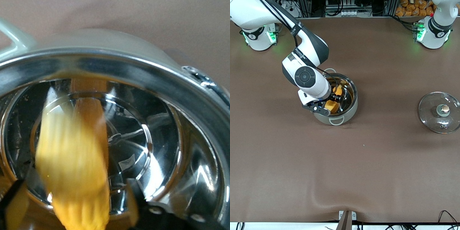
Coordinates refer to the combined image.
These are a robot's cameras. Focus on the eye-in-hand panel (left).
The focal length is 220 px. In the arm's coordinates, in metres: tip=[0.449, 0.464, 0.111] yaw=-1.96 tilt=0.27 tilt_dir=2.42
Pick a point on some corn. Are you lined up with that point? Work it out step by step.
Corn: at (74, 162)
Spot straight below the gripper: (77, 185)
Gap right in the image ≈ -0.001 m
Gap up in the image ≈ 0.023 m
Image right, in the arm's axes = (cos(yaw), sin(yaw)) = (cos(-1.96), sin(-1.96)) = (-0.379, -0.925)
Image up, in the arm's axes = (-sin(yaw), cos(yaw)) = (0.925, -0.379)
Move = gap right × image right + gap up × image up = -0.001 × (-0.379, -0.925) + 0.023 × (0.925, -0.379) = (0.022, -0.008) m
New position = tip + move = (0.449, 0.464) + (0.022, -0.008) = (0.471, 0.456) m
Length of the move = √(0.022² + (-0.008)²) = 0.023 m
Lined up (within 0.02 m)? 0.023 ≥ 0.02, so no
